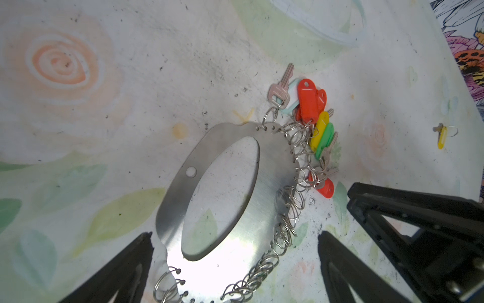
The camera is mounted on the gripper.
Q1. how much left or right till im lined up with the yellow-tagged key near (323, 120)
A) 4 in to the left
B) 4 in to the right
A1. B)

Q2. How far in front of the end effector tip, along its axis, is the yellow-tagged key near (323, 120)?
A) 11 in
B) 5 in
C) 2 in
A2. B)

